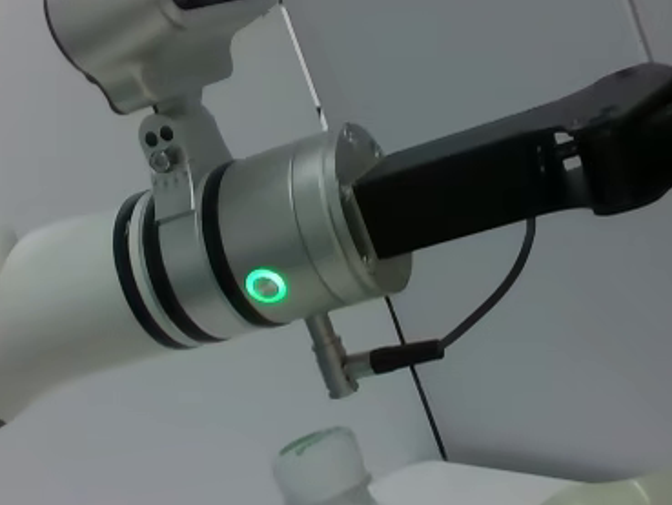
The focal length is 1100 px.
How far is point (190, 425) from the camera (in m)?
0.906
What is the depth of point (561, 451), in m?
0.823
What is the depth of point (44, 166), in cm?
87.3
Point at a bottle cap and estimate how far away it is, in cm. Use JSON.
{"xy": [317, 467], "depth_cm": 38.1}
